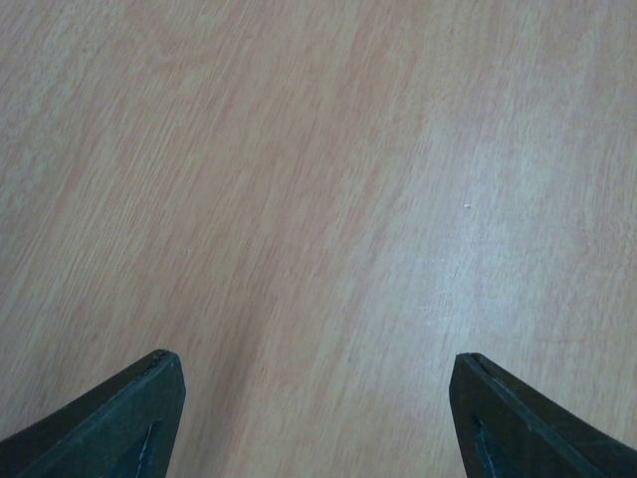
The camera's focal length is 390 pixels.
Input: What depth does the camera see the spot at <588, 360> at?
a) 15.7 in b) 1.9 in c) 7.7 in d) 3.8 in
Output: c
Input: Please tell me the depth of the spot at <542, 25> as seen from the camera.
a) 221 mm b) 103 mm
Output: a
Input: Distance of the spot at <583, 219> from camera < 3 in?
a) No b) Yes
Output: a
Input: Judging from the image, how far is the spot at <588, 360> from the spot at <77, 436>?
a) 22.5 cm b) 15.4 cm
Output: a
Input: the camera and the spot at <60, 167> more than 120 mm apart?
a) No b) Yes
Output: b
